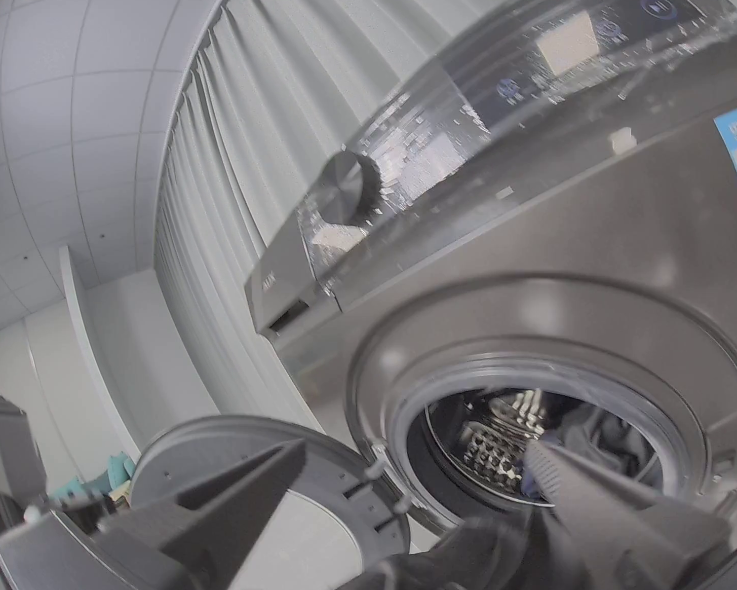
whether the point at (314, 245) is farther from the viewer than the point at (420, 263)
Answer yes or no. Yes
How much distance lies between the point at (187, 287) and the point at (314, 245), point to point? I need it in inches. Approximately 116.1 in
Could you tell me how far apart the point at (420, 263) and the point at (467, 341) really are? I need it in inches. Approximately 2.9 in
